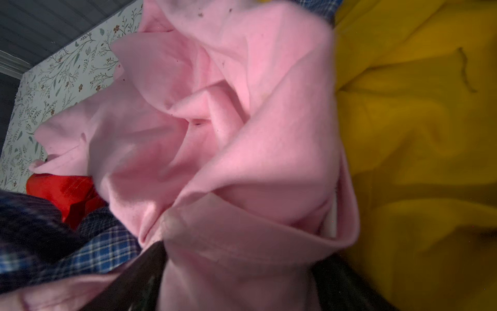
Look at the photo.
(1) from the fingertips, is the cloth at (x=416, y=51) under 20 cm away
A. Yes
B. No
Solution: A
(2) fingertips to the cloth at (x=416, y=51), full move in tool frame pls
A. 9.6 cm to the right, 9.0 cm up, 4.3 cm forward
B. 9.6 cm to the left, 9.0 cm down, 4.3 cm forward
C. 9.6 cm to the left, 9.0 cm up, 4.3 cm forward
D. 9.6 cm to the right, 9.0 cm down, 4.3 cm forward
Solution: A
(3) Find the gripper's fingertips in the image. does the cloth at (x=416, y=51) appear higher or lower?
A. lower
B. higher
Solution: B
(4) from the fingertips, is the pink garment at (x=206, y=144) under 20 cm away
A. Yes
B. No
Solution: A
